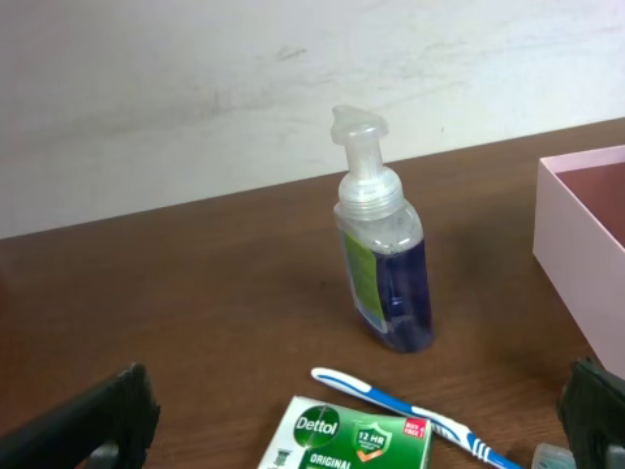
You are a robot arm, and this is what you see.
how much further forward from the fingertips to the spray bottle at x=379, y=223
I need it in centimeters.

16.6 centimeters

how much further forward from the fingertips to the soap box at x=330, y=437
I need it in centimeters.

9.1 centimeters

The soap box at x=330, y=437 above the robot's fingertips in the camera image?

no

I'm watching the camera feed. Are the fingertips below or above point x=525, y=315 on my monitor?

below

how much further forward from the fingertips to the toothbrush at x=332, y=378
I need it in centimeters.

15.1 centimeters

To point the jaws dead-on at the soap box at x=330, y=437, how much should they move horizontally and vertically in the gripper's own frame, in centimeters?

left: 1.7 centimeters, then down: 13.2 centimeters

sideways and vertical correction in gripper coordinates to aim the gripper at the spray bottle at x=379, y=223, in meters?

right: 0.011 meters, then down: 0.036 meters

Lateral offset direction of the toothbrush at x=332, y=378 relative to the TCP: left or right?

left

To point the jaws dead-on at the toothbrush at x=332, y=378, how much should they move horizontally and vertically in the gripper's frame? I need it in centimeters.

left: 2.0 centimeters, then down: 14.8 centimeters

